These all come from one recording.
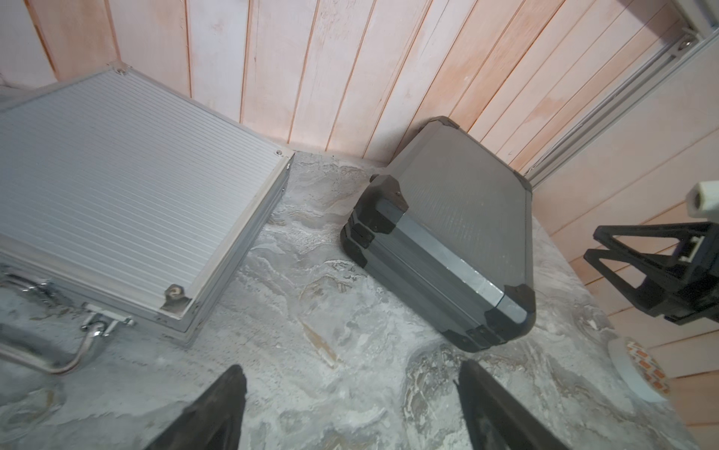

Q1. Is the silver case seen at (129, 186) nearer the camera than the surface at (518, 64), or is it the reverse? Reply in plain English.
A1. Weighing the silver case seen at (129, 186) against the surface at (518, 64) for camera distance, the nearer is the silver case seen at (129, 186).

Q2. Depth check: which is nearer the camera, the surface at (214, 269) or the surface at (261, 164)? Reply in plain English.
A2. Depth-wise, of the surface at (214, 269) and the surface at (261, 164), the nearer is the surface at (214, 269).

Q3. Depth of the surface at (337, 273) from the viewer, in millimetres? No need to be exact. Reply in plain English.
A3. From the lens, the surface at (337, 273) is about 303 mm away.

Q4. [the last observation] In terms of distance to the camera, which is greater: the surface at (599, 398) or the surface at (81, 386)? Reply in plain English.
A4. Comparing the surface at (599, 398) with the surface at (81, 386), the object at greater depth is the surface at (599, 398).

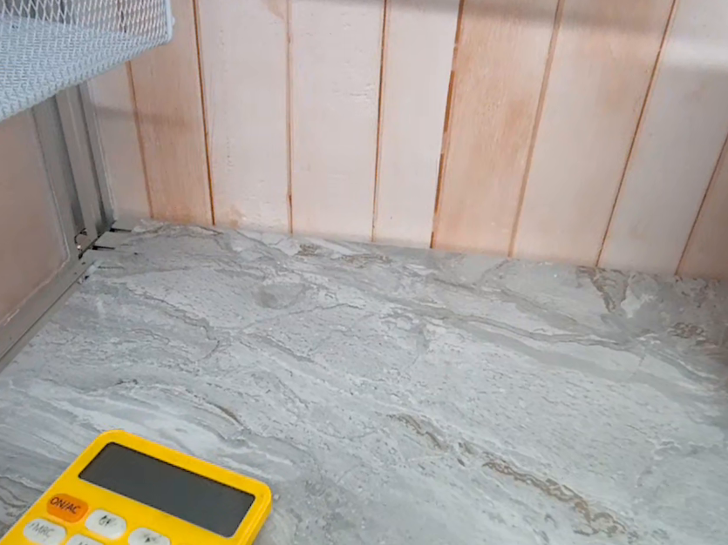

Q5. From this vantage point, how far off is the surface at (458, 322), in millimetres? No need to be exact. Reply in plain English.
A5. The distance between the lens and the surface at (458, 322) is 369 mm.

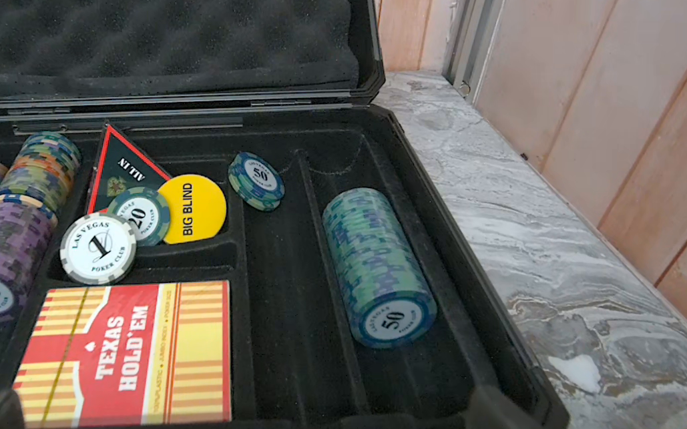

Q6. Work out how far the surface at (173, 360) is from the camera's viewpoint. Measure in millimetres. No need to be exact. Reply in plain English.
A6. Relative to the camera, the surface at (173, 360) sits at a depth of 195 mm.

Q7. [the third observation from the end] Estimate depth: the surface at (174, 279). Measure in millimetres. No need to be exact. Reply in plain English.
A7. As far as I can tell, the surface at (174, 279) is 175 mm from the camera.

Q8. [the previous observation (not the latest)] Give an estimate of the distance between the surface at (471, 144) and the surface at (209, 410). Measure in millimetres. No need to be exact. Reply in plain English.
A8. From the surface at (471, 144) to the surface at (209, 410) it is 263 mm.

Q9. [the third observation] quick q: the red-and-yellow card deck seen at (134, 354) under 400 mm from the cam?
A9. yes

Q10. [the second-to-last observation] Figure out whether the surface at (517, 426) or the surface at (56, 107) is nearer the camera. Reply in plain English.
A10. Weighing the surface at (56, 107) against the surface at (517, 426) for camera distance, the nearer is the surface at (517, 426).

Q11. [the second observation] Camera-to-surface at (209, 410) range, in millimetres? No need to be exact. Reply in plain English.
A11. As far as I can tell, the surface at (209, 410) is 295 mm from the camera.

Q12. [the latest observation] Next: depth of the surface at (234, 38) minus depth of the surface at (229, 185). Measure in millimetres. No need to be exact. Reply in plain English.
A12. Along the optical axis, the surface at (234, 38) is offset behind the surface at (229, 185) by 44 mm.

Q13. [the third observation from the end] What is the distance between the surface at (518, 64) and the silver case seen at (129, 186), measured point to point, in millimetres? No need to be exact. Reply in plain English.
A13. Measured point to point, the surface at (518, 64) and the silver case seen at (129, 186) are 568 mm apart.

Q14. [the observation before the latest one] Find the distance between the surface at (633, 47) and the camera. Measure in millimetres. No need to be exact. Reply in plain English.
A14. The surface at (633, 47) appears at a camera distance of 405 mm.

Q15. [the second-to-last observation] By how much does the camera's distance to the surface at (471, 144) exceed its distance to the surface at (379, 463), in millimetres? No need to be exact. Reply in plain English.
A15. The distance from the camera to the surface at (471, 144) exceeds that to the surface at (379, 463) by 172 mm.

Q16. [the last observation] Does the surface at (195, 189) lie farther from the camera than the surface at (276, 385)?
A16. yes

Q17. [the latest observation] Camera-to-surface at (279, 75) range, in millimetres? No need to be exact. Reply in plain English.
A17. The camera depth at the surface at (279, 75) is 327 mm.

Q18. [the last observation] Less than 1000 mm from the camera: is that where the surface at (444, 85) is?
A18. yes

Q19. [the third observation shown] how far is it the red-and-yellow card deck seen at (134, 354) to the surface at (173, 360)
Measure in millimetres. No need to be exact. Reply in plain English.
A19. The actual distance between the red-and-yellow card deck seen at (134, 354) and the surface at (173, 360) is close to 18 mm.

